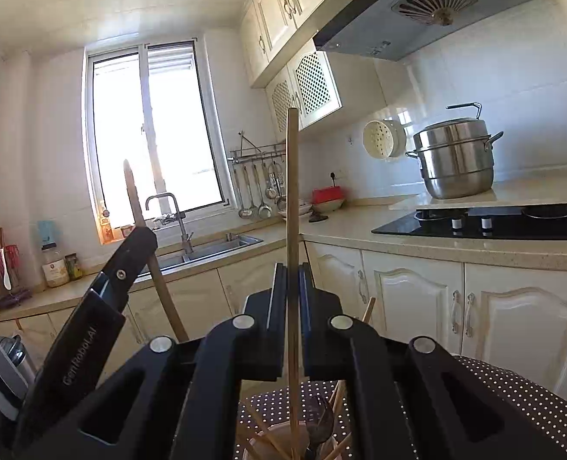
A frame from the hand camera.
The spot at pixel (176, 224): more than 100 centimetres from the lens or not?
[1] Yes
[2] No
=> [1] Yes
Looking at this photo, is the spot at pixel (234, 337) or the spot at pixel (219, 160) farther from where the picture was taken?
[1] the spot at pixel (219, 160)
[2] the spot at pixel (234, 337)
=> [1] the spot at pixel (219, 160)
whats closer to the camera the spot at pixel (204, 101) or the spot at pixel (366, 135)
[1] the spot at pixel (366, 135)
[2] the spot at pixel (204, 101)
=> [1] the spot at pixel (366, 135)
